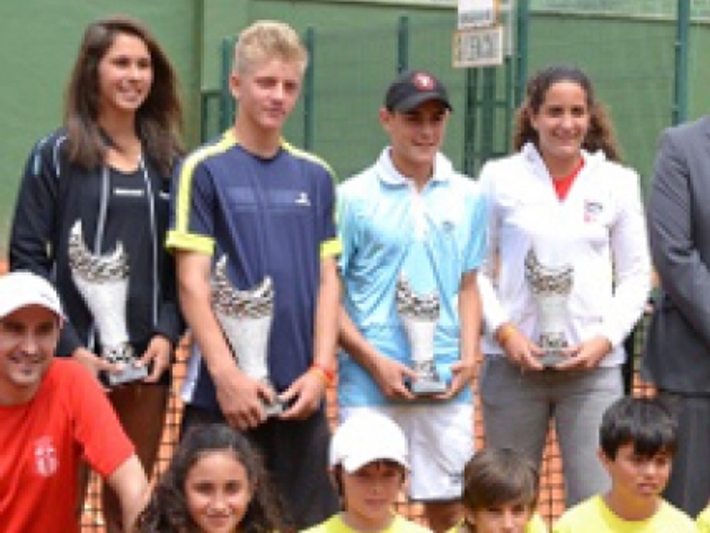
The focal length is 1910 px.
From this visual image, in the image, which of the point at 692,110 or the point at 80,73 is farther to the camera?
the point at 692,110

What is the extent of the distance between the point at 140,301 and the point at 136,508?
2.53ft

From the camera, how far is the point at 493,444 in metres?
6.20

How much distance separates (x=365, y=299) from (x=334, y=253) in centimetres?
23

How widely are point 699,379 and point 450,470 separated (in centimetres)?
89

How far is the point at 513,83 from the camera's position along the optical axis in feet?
40.6

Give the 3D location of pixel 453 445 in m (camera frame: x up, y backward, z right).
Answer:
(-0.56, -5.93, 0.31)

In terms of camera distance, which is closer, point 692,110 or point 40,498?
point 40,498

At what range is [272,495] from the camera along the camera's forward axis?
5141mm

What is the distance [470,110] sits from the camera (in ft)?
41.2

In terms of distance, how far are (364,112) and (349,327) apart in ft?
38.4

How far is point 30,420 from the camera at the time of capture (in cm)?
540

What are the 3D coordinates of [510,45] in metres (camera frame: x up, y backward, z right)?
(1.45, -12.59, 1.02)

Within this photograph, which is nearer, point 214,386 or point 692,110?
point 214,386

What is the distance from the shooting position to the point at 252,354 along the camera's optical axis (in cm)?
562

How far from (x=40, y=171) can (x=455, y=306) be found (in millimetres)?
1325

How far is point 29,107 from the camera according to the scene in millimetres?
19169

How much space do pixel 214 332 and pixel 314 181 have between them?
57 cm

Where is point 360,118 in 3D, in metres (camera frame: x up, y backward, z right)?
(1.34, -17.50, 0.06)

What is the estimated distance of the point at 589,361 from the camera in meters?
6.03

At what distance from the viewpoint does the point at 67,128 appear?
5.76 metres
